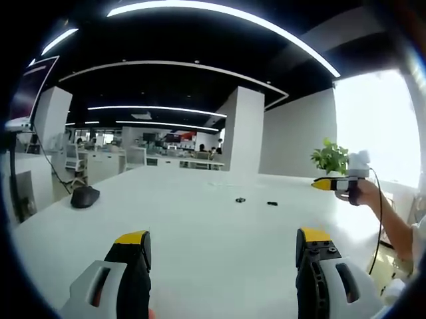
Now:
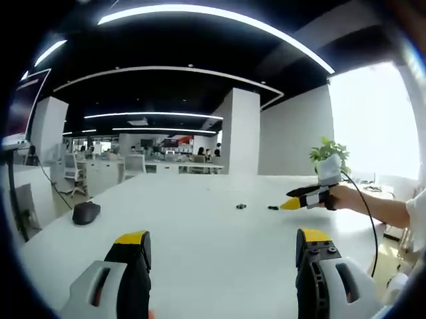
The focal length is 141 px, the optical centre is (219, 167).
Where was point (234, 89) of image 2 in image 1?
[239, 87]
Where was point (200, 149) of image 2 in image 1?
[201, 146]
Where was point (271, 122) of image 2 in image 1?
[274, 123]
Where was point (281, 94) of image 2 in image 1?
[286, 95]
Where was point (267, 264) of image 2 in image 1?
[267, 258]
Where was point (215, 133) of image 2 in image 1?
[218, 130]
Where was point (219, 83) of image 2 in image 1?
[224, 81]
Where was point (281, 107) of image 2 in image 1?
[286, 109]
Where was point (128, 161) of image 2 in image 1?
[130, 153]
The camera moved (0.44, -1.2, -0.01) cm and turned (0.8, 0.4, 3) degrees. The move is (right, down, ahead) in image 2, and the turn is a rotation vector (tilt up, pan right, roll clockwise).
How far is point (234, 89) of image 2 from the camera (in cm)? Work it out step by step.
Same point in image 1: (239, 87)
Lens distortion: too large to triangulate
Estimated depth ≈ 292.6 cm
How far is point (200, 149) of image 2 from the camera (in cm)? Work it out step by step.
Same point in image 1: (201, 146)
Lens distortion: small
Corrected for the turn = (201, 146) rotated by (-0.8, -0.4, -3) degrees = (199, 149)
Disparity in x = 199 − 200 = -1 px, too small to triangulate
Estimated depth ≈ 478.8 cm
